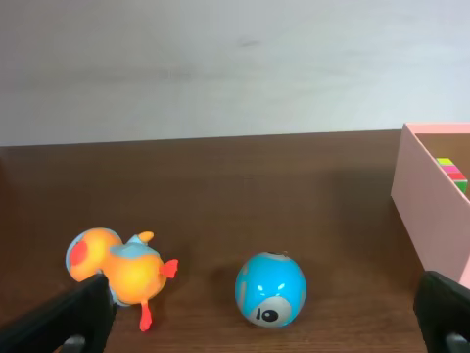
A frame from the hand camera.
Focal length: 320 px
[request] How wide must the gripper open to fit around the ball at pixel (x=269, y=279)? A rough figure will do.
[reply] approximately 2in
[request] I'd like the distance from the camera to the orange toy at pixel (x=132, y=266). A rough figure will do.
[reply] approximately 11in
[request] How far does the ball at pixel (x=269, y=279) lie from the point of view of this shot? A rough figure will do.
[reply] approximately 10in
